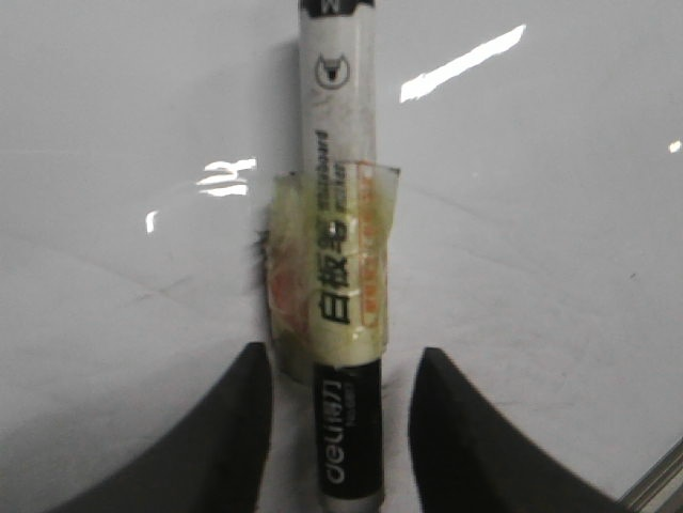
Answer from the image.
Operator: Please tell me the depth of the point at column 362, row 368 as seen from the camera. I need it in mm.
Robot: roughly 101 mm
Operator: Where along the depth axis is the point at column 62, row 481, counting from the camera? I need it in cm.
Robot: roughly 10.8 cm
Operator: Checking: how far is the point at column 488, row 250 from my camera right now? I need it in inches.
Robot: roughly 5.8 in
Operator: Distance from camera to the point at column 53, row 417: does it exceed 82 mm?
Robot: yes
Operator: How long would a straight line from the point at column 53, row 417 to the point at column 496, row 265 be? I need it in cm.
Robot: roughly 11.4 cm
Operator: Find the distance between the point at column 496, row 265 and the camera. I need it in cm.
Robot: roughly 14.9 cm
